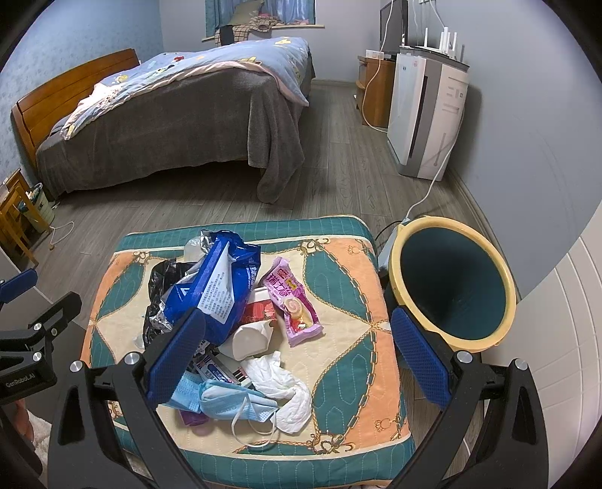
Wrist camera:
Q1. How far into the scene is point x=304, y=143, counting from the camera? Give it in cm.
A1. 118.2

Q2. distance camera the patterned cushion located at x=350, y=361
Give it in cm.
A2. 25.7

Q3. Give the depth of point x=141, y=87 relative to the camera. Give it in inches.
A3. 23.8

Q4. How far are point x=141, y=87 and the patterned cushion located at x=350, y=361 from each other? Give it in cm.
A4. 110.2

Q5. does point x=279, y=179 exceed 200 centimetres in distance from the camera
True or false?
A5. false

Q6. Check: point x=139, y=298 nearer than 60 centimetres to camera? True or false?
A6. true

